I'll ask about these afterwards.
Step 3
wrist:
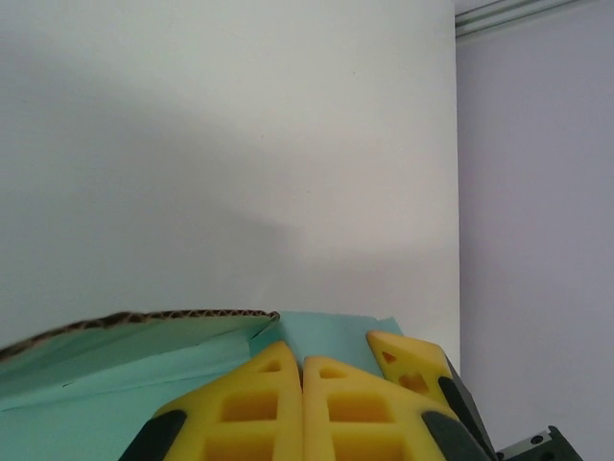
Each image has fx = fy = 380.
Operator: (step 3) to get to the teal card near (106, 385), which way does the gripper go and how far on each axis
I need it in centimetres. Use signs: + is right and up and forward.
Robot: [-10.5, -8.5, +6.8]
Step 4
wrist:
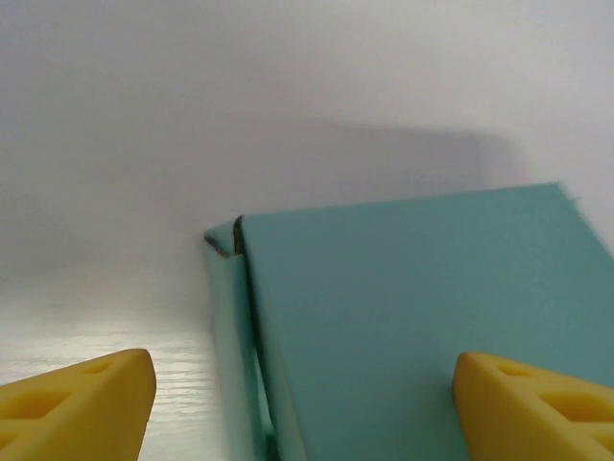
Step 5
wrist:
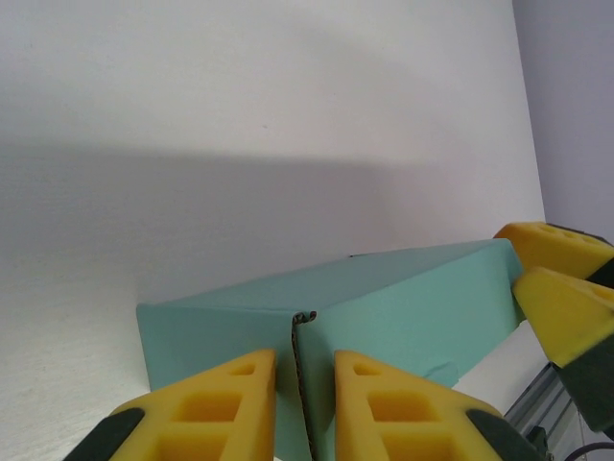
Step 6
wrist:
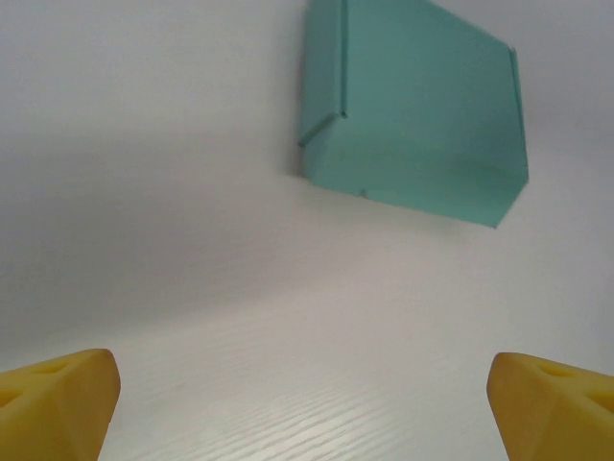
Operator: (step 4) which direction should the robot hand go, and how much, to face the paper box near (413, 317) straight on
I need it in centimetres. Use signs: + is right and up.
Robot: [+2.9, +0.3]
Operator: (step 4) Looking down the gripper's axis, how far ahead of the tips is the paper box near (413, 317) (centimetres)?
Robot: 1.7
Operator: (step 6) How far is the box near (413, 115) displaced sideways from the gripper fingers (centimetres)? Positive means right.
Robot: +5.4
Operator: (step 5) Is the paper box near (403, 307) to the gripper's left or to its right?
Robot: right
